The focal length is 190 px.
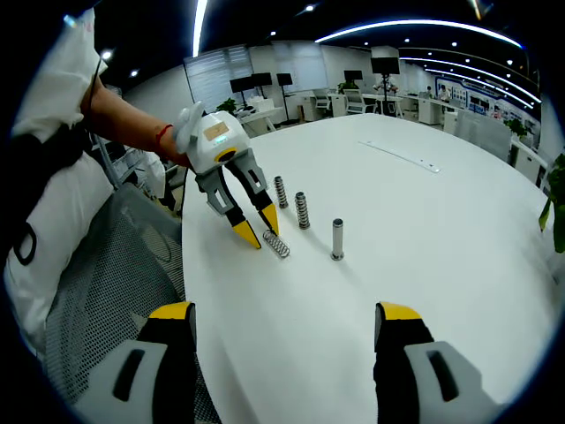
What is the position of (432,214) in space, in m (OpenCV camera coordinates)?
(0.253, -0.008, 0.250)

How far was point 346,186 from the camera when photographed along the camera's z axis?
0.359 m

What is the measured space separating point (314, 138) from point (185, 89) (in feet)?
14.650

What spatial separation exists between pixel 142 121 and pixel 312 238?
346 mm

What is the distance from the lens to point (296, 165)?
19.03 inches

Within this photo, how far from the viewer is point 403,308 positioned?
84mm

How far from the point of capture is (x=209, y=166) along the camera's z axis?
0.199 metres

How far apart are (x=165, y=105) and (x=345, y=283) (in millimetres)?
4980

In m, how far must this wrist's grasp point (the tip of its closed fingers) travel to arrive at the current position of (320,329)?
0.071

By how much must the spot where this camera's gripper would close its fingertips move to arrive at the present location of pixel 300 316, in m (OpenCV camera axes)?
(0.011, 0.043, 0.054)

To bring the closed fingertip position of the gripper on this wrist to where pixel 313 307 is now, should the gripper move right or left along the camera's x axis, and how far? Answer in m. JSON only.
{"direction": "right", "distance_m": 0.026}

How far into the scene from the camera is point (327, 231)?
0.894 ft

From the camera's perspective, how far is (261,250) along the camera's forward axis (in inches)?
10.52

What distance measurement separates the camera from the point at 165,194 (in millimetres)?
1627

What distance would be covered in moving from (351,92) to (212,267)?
3.949 m

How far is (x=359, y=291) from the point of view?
0.188 m

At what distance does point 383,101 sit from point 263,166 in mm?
3732

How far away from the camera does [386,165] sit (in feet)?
1.336

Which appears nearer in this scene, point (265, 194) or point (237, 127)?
point (237, 127)

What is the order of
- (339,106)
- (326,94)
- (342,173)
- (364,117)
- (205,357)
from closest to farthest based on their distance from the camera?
(205,357) < (342,173) < (364,117) < (339,106) < (326,94)

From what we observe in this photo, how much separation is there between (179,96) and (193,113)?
15.645 ft

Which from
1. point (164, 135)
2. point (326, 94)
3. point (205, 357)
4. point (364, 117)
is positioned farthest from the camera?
point (326, 94)

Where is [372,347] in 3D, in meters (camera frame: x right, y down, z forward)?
(0.084, 0.125, 0.134)

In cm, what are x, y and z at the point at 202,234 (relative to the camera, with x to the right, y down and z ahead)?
(-15.6, 2.9, 32.3)

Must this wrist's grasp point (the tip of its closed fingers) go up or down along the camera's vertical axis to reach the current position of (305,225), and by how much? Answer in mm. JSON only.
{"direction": "up", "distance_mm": 51}

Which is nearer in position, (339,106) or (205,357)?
(205,357)

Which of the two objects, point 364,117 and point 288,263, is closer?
point 288,263
